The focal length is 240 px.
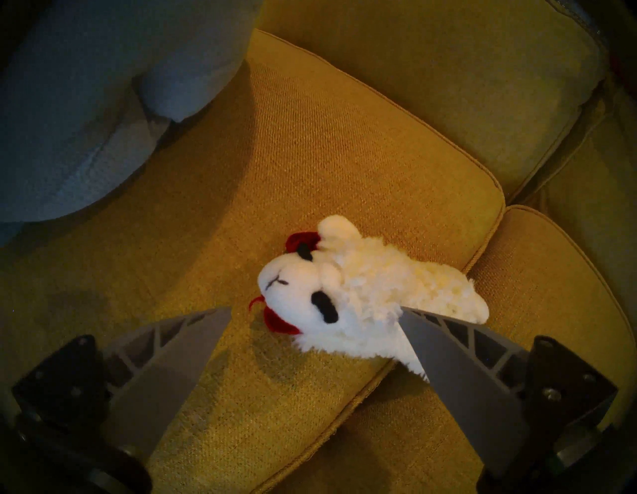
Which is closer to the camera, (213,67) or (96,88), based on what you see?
(96,88)

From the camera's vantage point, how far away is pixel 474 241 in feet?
0.708

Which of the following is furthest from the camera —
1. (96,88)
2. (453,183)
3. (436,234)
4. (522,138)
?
(522,138)

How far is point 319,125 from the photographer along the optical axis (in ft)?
0.771

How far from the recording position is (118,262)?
155mm

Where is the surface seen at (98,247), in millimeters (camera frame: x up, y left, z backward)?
(-2, 159, -157)

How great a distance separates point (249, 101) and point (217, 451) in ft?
0.959

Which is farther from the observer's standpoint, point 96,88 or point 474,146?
point 474,146

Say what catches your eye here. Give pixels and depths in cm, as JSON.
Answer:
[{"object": "lamb", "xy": [347, 293], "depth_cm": 10.4}]

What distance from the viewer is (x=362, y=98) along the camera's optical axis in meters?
0.277

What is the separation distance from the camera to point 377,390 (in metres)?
0.179

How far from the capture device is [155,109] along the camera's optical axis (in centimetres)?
14.5

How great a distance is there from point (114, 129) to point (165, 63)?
4.7cm

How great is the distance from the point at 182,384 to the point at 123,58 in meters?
0.128

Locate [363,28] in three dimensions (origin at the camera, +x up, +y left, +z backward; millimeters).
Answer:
(305, -70, -296)

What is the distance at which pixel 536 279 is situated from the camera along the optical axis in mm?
192

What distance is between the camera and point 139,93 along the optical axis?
12.5 centimetres

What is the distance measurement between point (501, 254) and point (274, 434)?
0.814 ft
